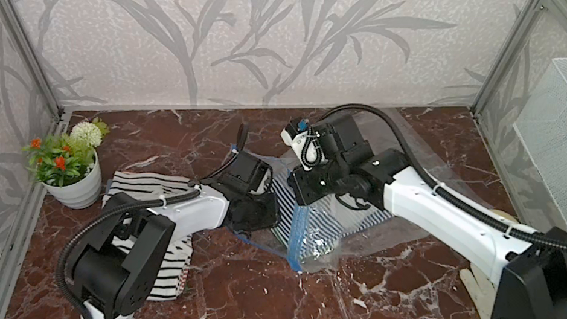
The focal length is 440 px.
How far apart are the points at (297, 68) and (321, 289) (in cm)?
57.0
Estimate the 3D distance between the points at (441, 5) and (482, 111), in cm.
37.2
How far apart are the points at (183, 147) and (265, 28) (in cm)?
36.6
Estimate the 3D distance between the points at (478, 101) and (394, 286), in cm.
63.2
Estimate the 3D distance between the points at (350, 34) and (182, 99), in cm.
48.8
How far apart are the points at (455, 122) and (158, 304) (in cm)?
89.5
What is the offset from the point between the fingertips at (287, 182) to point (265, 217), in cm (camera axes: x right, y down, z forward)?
-4.2, 7.1, 1.6
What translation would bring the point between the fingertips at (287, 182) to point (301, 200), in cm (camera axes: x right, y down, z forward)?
1.6, 2.3, -10.8
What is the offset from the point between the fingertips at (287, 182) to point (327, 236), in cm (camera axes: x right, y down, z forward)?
9.5, 12.3, 8.9
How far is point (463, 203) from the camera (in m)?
0.53
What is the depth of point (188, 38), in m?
1.11
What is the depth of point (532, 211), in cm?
106.7
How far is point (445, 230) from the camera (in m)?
0.54
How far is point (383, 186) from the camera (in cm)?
59.9
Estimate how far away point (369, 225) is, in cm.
99.3
